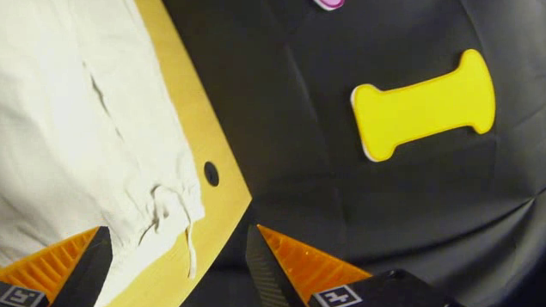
Relative to the camera, is the drawstring waist at (162, 211) nearer than the trousers at (14, 51)? True or false? Answer: False.
Tell me the distance between the camera and point (181, 240). Round it. Answer: Approx. 39 centimetres.
Find the real distance, not the image one, between point (386, 207) and the drawstring waist at (162, 211). Round it. Answer: Approx. 44 centimetres.
What's the camera's distance to point (150, 268)? Round it. Answer: Approx. 31 centimetres.
Tell which is farther away: point (84, 224) or point (338, 91). Answer: Point (338, 91).
